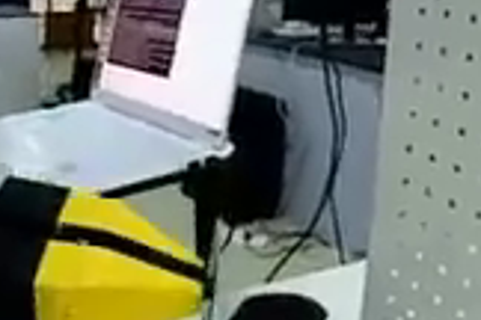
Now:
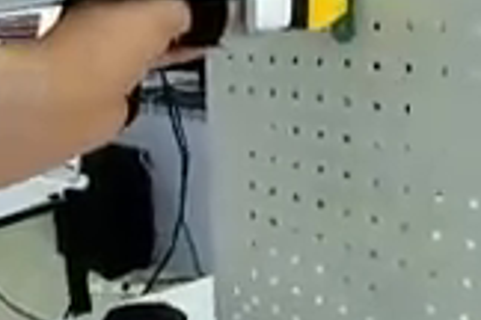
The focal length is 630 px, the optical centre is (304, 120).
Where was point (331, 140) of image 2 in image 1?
out of view
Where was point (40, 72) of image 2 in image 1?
moved
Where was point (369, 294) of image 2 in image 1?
out of view
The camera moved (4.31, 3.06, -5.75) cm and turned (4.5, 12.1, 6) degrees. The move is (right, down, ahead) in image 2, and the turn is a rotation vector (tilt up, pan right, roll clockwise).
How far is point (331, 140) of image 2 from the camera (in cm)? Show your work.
In image 1: out of view, so can't triangulate
Depth by eye ≈ 44.3 cm
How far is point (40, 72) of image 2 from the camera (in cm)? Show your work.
In image 1: it moved, so can't triangulate
Depth by eye ≈ 27.6 cm
